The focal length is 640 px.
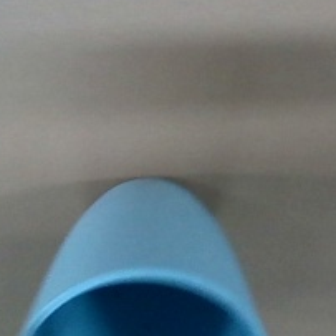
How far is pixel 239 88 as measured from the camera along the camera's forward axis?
0.270m

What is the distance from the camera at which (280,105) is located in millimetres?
273

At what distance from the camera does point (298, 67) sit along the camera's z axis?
268 mm

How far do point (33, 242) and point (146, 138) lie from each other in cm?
7.0

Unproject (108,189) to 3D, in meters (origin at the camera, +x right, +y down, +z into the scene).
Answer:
(-0.026, 0.009, 0.285)

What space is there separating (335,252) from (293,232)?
24 mm

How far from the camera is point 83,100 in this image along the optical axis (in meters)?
0.270

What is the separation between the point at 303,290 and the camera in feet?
1.007

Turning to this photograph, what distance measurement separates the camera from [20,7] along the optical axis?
0.838 feet

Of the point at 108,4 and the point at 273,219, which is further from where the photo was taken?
the point at 273,219

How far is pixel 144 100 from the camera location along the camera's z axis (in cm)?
27.1

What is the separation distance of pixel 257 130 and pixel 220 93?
2.3cm

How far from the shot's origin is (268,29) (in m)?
0.261

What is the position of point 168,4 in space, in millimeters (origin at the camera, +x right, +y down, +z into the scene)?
(0, -66, 257)

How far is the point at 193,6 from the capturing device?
257 mm

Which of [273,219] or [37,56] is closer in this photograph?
[37,56]

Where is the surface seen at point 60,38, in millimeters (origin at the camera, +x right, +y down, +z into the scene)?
(-43, -52, 261)

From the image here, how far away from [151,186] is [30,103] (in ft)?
0.200

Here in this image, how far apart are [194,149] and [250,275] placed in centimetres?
6.9
